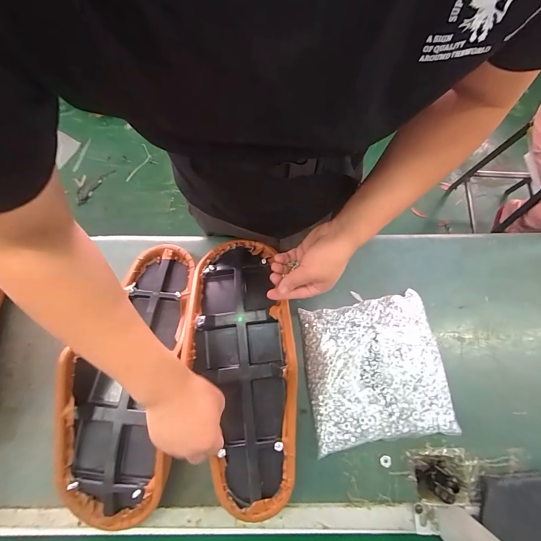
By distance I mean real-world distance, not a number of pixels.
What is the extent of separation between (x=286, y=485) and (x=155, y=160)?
166.2 cm

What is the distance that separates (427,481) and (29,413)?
0.730 meters

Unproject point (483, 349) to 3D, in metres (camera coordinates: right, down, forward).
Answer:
(0.417, 0.154, 0.549)

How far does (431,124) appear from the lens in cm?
34.0

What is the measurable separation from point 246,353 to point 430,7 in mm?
475

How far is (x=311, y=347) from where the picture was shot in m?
0.544

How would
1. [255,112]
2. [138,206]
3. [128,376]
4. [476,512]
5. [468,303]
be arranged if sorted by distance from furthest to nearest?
1. [138,206]
2. [468,303]
3. [476,512]
4. [128,376]
5. [255,112]

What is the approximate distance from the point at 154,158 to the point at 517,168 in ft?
5.971

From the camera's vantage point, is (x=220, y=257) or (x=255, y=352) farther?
(x=220, y=257)

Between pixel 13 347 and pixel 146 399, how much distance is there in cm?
44.6

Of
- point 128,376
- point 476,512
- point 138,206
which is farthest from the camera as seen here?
point 138,206

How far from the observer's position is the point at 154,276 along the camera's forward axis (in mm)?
591

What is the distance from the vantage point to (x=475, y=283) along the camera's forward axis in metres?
0.596

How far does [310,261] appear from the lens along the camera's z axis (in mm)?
412

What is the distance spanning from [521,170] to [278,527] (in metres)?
1.675

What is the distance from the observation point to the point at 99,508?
0.487 metres

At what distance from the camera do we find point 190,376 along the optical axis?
0.382 meters

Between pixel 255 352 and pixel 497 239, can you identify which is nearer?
pixel 255 352

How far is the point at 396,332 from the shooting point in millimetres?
517

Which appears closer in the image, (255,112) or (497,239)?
(255,112)

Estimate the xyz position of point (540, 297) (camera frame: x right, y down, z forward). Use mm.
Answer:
(584, 59, 602)

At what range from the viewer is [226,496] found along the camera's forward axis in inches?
18.30

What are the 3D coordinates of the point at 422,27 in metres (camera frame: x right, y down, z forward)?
(0.091, -0.144, 0.172)
